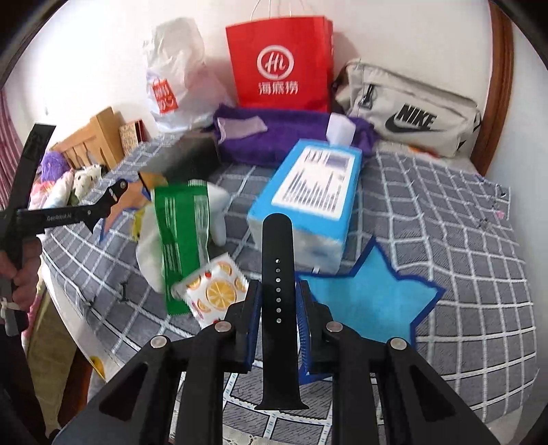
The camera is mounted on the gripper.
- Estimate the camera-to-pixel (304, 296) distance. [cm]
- 9.8 centimeters
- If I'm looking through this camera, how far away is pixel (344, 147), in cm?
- 25.0 centimeters
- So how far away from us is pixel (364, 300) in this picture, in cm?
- 17.7 centimeters
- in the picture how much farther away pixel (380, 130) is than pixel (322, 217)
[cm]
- 20.9 centimeters
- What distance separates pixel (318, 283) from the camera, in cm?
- 19.4 centimeters
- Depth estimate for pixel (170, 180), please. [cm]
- 25.3 centimeters
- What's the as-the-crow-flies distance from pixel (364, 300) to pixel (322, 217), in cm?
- 8.7 centimeters
